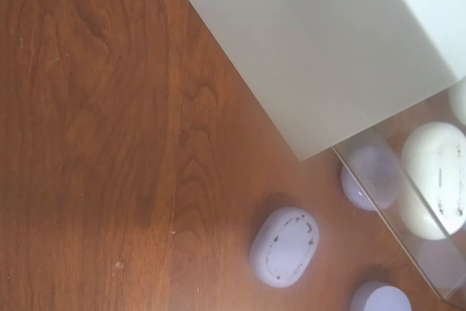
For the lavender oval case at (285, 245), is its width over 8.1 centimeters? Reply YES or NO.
NO
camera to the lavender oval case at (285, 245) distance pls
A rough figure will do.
21 centimeters
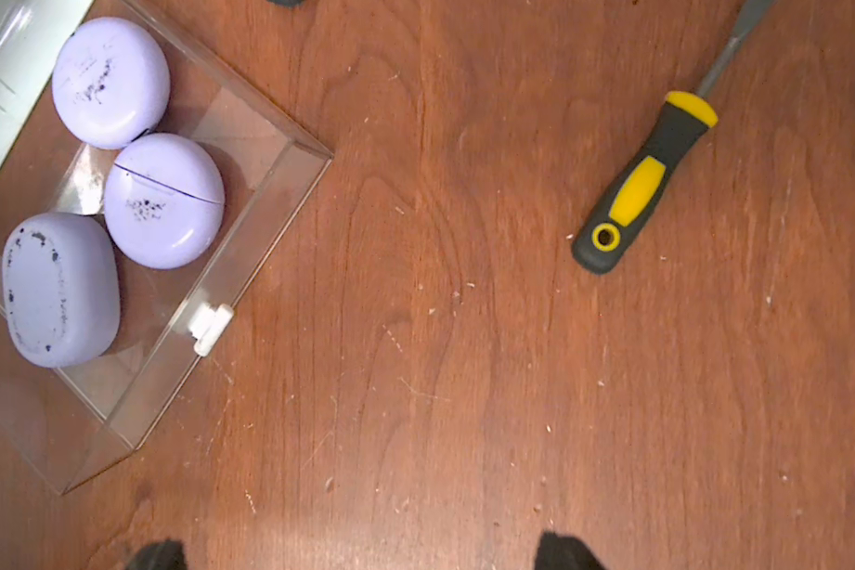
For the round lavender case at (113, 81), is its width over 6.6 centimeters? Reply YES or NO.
NO
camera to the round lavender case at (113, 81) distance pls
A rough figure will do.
25 centimeters
